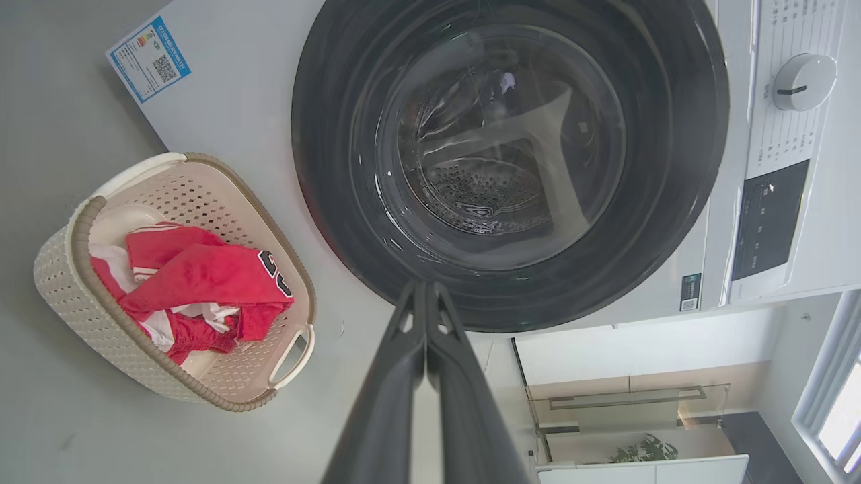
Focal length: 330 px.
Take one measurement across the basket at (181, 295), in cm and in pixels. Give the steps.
True span ≈ 22.8 cm
Endpoints: (113, 364), (265, 212)
Span in the image = sqrt((265 - 113)^2 + (364 - 212)^2) = 215 px
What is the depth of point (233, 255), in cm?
38.9
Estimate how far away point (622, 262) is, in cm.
39.5
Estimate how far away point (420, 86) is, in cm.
39.3
